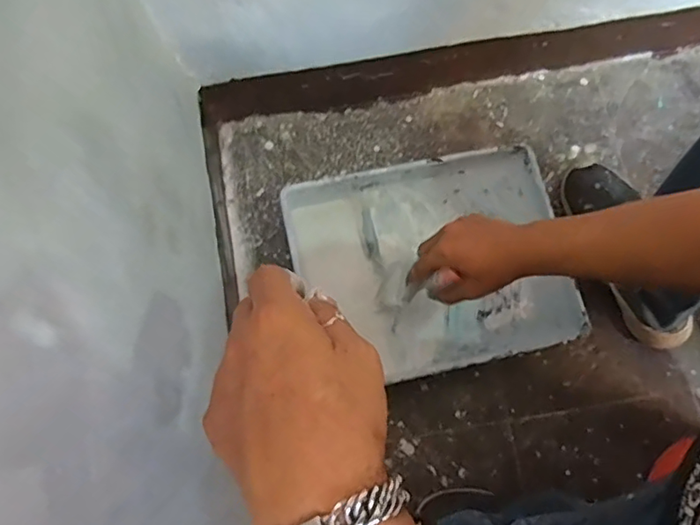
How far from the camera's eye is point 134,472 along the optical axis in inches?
13.33

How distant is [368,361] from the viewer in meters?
0.25

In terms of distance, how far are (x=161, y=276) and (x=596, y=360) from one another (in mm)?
585

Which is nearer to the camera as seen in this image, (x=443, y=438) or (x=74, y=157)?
(x=74, y=157)

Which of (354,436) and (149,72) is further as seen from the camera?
(149,72)

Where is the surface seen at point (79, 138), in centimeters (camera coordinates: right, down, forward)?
(-16.8, -7.7, 34.1)

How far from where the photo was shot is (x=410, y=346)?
29.09 inches

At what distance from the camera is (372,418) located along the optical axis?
0.23 m

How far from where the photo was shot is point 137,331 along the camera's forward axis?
0.39 meters

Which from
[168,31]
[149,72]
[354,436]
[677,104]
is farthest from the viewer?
[677,104]

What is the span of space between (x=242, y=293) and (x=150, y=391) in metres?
0.40

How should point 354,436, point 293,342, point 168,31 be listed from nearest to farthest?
1. point 354,436
2. point 293,342
3. point 168,31

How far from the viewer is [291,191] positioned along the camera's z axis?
750 mm

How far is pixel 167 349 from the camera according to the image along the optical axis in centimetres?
45.1

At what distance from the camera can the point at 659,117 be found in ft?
2.74

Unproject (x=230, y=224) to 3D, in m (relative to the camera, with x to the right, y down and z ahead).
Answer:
(-0.178, -0.057, 0.821)

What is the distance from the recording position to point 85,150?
348 mm

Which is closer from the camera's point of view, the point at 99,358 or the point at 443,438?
the point at 99,358

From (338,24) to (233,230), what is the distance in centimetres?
32.5

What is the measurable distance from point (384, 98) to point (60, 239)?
0.66 metres

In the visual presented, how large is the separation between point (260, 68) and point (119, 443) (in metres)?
0.55

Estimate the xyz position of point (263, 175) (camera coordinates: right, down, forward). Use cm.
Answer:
(-13.3, -13.3, 84.3)

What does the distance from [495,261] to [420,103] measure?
0.41m
